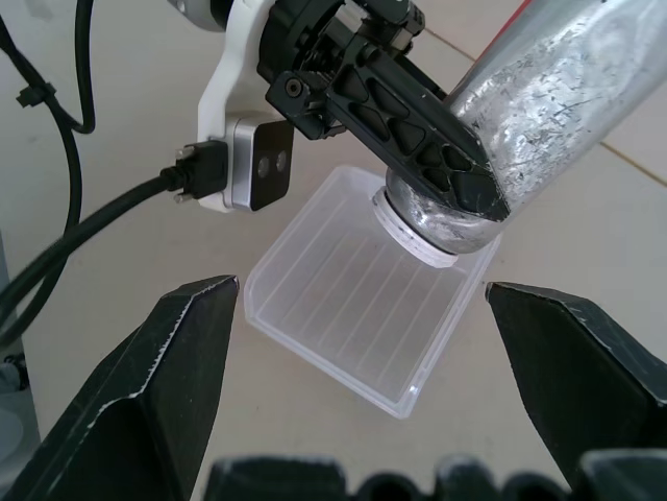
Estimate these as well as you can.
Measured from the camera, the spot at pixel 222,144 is 6in away.
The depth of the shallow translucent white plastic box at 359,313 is 10in.
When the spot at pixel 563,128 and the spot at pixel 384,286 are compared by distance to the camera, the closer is the spot at pixel 563,128.
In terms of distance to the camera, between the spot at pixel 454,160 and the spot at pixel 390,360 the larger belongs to the spot at pixel 390,360.
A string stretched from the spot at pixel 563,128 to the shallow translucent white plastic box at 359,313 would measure 6in.
